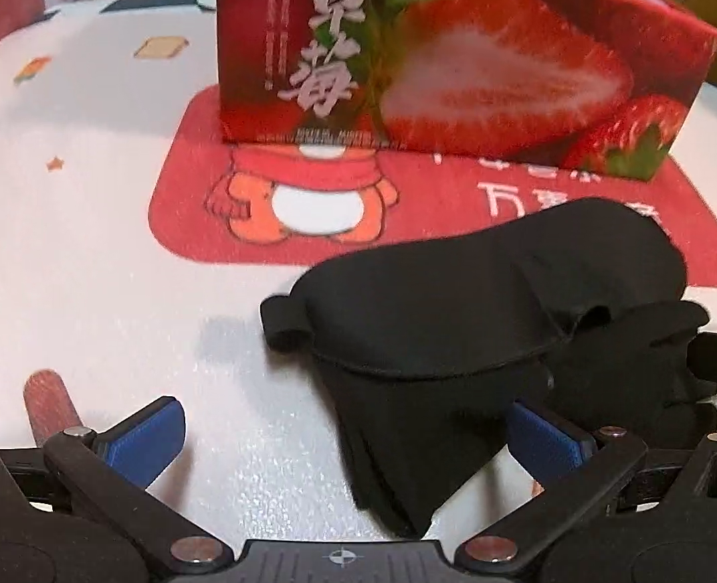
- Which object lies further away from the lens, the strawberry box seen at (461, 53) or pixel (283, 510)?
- Looks like the strawberry box seen at (461, 53).
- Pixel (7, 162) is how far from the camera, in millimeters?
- It's about 251mm away.
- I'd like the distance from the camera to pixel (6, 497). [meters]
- Roughly 0.06m from the viewpoint.
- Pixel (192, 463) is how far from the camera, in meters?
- 0.16m from the camera.
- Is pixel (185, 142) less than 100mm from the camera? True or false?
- False
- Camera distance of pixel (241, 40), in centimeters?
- That's 23cm.
